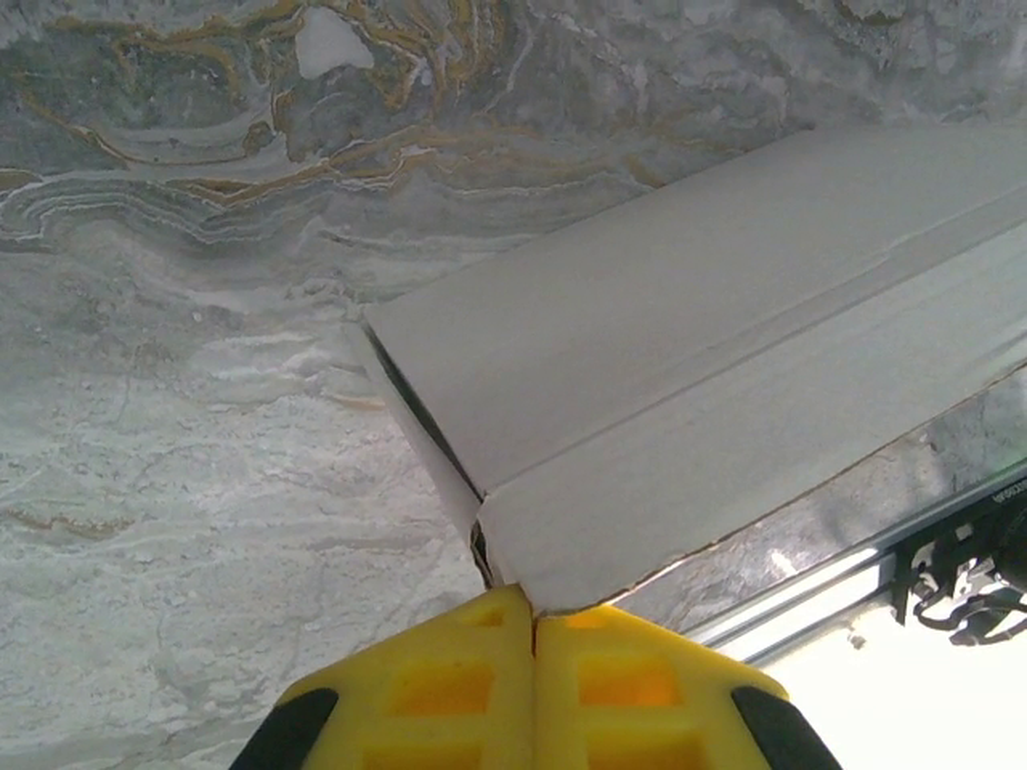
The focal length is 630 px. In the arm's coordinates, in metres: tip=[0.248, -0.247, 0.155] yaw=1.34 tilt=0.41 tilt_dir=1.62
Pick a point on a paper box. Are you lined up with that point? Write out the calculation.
Paper box: at (615, 392)
Where the gripper would land: (369, 363)
Gap right in the image ≈ 0.028 m
Gap up in the image ≈ 0.023 m (measured parallel to the ground, though from here the point appears below the landing spot)
Image right, in the arm's axes = (cos(yaw), sin(yaw)) = (cos(1.34), sin(1.34)) = (0.229, 0.973)
Image up, in the arm's axes = (-sin(yaw), cos(yaw)) = (-0.973, 0.229)
Move = gap right × image right + gap up × image up = 0.028 × (0.229, 0.973) + 0.023 × (-0.973, 0.229) = (-0.016, 0.033) m
Target = tip + move = (0.248, -0.247) + (-0.016, 0.033) = (0.232, -0.214) m
Distance to move = √((-0.016)² + 0.033²) = 0.037 m
Lined up (within 0.02 m)? 0.037 ≥ 0.02, so no
